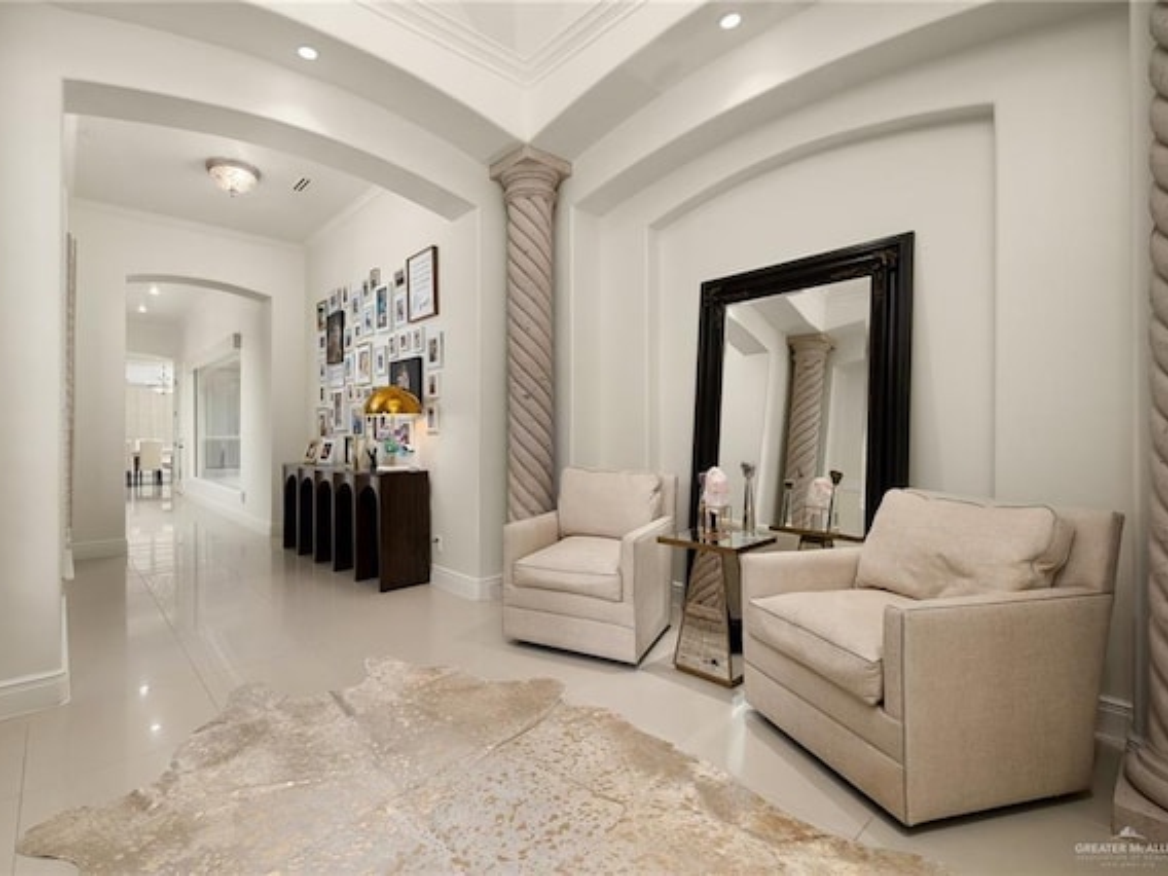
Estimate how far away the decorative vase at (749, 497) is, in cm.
277.3
